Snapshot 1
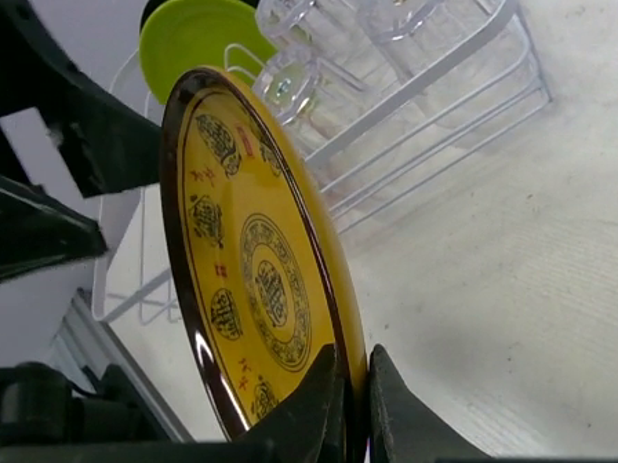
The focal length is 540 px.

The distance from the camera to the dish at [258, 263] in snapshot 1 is 19.4 centimeters.
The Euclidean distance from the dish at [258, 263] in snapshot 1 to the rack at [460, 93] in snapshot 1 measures 27.6 centimeters.
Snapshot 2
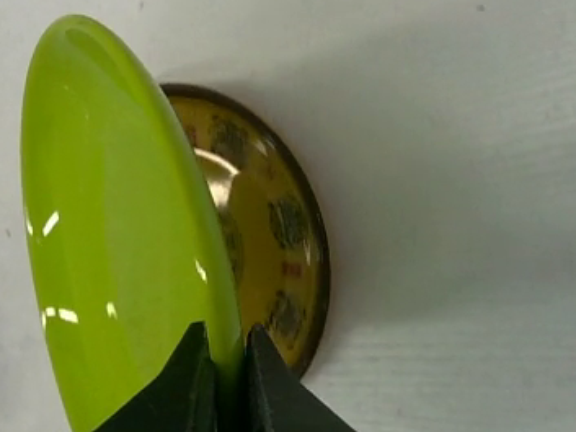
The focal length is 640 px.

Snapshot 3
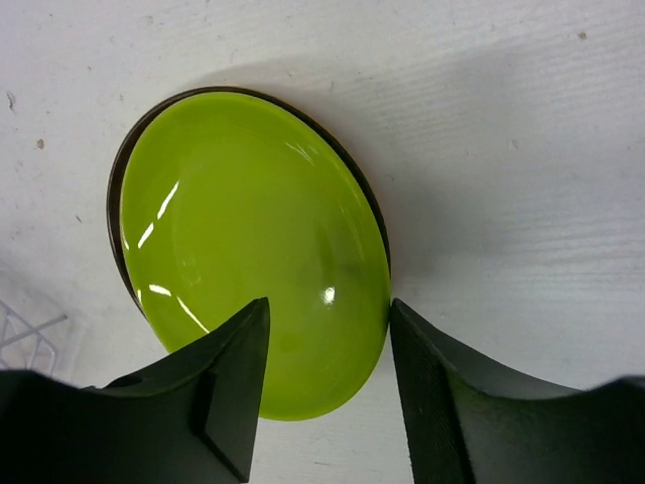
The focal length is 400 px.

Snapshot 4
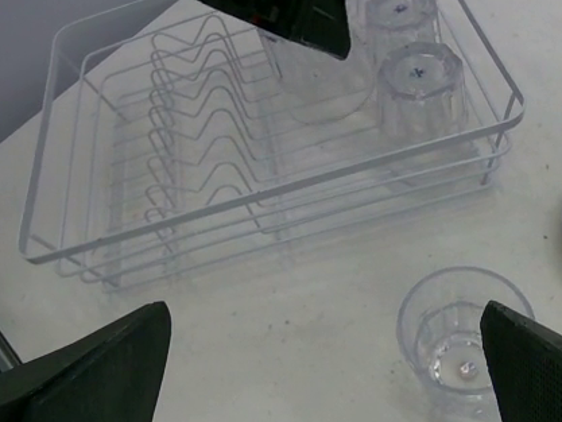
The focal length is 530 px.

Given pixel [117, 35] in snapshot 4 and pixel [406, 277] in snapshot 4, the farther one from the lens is pixel [117, 35] in snapshot 4.
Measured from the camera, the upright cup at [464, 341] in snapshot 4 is 39.0 centimeters away.
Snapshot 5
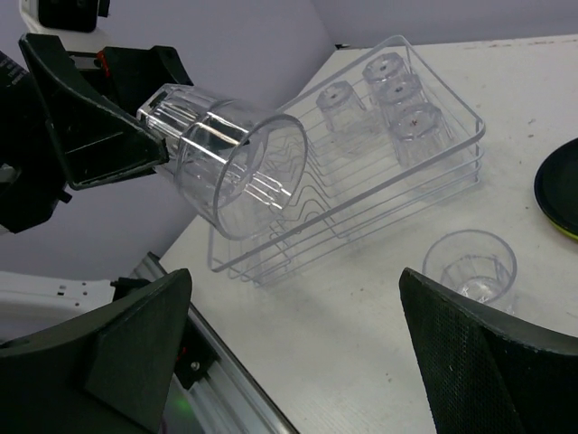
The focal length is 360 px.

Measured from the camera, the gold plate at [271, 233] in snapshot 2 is 26.1 centimeters away.
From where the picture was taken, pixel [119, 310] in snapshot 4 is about 50.5 centimeters away.
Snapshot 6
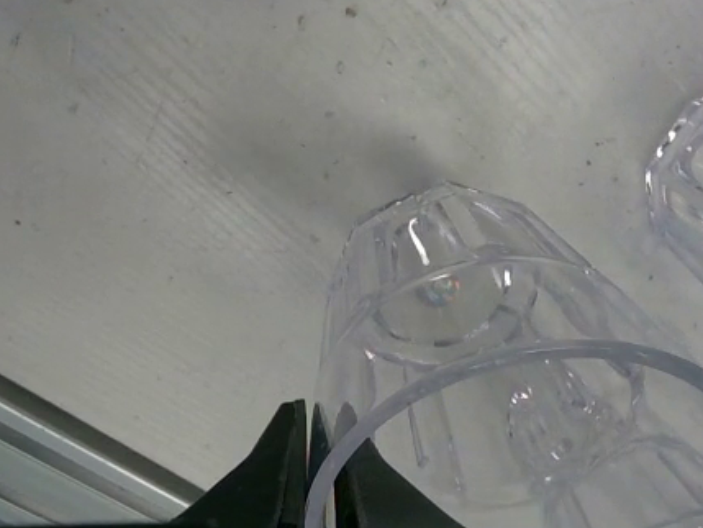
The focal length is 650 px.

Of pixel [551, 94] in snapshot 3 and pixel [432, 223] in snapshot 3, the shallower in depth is pixel [551, 94] in snapshot 3.
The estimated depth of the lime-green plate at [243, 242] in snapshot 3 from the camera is 19.0 centimeters.
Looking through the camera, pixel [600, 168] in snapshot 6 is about 23.2 centimeters away.
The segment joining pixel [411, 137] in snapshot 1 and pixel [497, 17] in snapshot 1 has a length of 17.1 centimeters.
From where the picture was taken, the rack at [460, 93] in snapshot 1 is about 40.8 centimeters away.
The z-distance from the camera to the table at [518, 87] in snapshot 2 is 21.7 centimeters.
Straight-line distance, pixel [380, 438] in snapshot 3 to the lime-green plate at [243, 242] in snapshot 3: 13.1 centimeters.
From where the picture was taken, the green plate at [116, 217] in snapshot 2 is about 20.5 centimeters away.
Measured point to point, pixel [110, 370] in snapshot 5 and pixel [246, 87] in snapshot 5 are 84.2 centimeters apart.
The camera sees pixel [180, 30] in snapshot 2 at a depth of 27.7 centimeters.
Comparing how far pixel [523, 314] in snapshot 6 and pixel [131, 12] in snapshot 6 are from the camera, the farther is pixel [523, 314] in snapshot 6.
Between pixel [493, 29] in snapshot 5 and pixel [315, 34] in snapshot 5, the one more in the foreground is pixel [493, 29] in snapshot 5.
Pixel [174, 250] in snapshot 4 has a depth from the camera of 53.0 centimeters.
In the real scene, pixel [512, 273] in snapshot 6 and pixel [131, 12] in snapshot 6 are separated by 15.1 centimeters, point to point.
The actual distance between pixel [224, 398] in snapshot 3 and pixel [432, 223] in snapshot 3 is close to 11.4 centimeters.
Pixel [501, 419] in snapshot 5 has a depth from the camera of 7.5 centimeters.
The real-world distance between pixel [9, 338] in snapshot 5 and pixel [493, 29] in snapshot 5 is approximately 106.1 centimeters.
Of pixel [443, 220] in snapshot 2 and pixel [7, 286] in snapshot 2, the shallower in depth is pixel [443, 220] in snapshot 2.
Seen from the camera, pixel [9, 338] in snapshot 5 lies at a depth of 66.6 centimeters.
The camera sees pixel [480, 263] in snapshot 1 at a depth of 34.7 centimeters.
